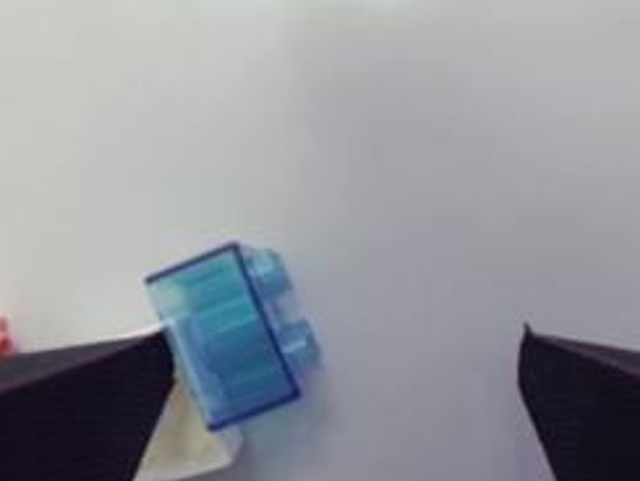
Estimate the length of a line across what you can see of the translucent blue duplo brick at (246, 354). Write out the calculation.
Real size ~ 3.1 cm
Edges: (205, 255), (270, 409)
Size in pixels = sqrt((270 - 205)**2 + (409 - 255)**2) = 167 px
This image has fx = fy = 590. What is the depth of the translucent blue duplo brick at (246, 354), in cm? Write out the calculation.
Depth = focal length * real size / size in pixels = 590 * 3.1 / 167 = 11.0 cm
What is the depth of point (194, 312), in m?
0.106
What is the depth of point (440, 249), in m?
0.137
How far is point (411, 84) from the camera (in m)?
0.142
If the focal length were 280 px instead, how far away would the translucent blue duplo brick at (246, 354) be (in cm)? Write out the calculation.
Depth = focal length * real size / size in pixels = 280 * 3.1 / 167 = 5.2 cm
